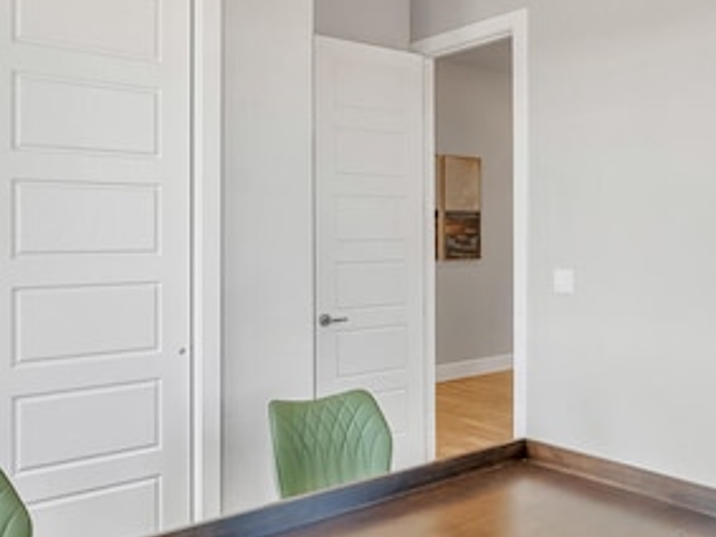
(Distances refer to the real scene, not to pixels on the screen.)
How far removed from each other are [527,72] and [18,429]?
8.82ft

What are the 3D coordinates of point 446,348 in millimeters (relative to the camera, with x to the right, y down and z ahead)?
(808, 693, 6692)

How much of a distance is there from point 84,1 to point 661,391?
8.91 feet

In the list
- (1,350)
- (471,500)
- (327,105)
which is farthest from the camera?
(327,105)

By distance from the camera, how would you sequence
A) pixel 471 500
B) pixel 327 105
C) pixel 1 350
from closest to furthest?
pixel 471 500 → pixel 1 350 → pixel 327 105

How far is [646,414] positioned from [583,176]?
3.61 feet

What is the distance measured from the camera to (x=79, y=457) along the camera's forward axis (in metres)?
2.80

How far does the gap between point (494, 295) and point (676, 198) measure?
4.05 metres

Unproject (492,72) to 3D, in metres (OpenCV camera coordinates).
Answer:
(1.26, -1.82, 6.82)

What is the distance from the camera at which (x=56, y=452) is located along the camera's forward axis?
2.75m

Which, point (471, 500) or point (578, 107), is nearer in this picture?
point (471, 500)

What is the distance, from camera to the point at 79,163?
9.00 ft

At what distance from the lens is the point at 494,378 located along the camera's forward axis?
667 cm

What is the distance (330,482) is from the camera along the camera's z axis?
226 cm

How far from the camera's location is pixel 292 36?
321 centimetres

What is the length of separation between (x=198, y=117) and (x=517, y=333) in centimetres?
188

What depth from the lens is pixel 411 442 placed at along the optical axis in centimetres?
409

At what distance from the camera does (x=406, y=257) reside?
13.2 feet

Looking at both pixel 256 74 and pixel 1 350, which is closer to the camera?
pixel 1 350

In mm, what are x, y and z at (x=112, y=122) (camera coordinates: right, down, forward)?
(-875, -533, 2802)

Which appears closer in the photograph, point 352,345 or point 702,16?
point 702,16

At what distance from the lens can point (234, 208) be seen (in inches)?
121

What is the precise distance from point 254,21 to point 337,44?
0.73 metres
